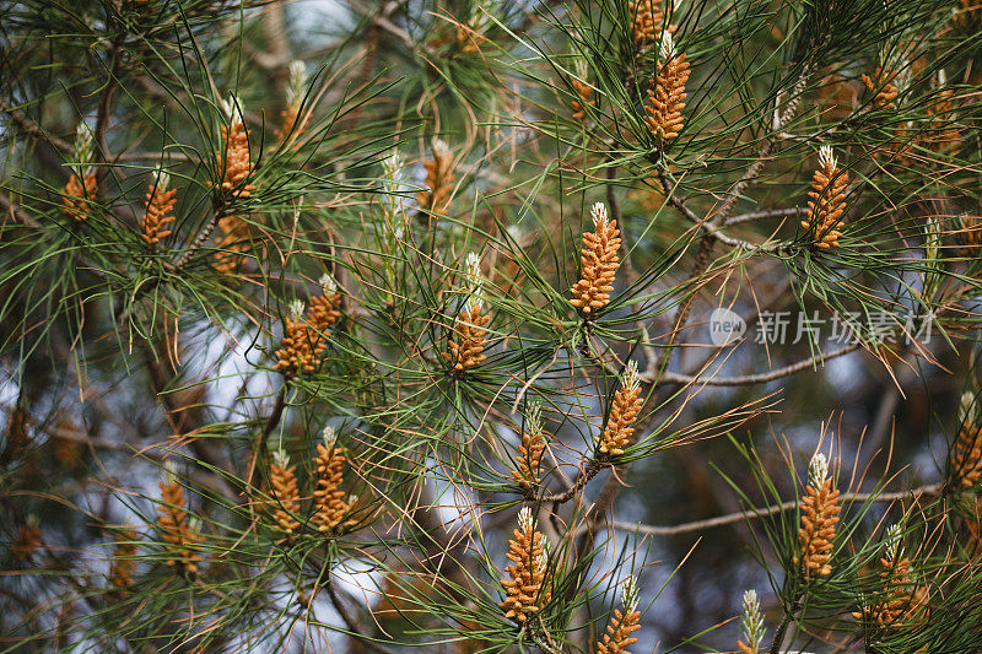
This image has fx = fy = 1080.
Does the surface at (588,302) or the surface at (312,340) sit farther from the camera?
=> surface at (312,340)
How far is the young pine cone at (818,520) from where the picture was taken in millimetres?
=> 478
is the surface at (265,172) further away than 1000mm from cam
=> Nope.
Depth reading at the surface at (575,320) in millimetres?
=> 462
